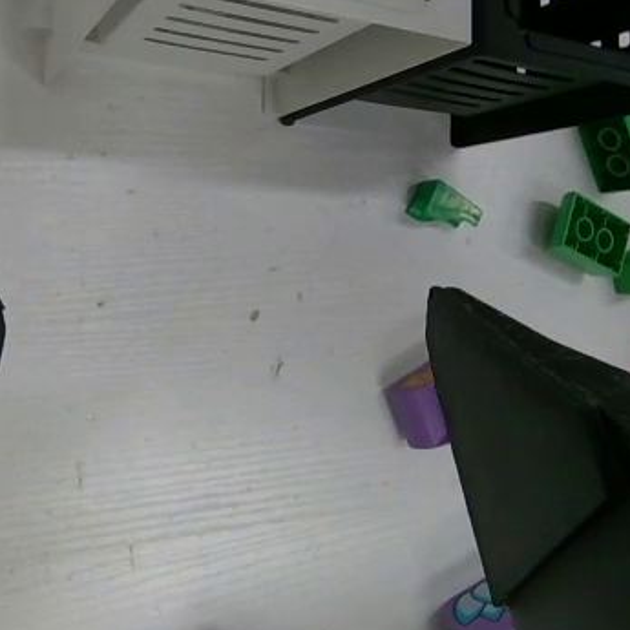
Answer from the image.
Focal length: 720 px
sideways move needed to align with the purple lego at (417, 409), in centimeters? right 9.2 cm
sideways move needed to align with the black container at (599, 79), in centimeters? right 12.9 cm
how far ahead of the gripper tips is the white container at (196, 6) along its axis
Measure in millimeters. 114 mm
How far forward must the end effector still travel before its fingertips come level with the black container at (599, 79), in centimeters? 10.7 cm
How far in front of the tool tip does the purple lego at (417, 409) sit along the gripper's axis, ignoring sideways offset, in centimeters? 6.5 cm
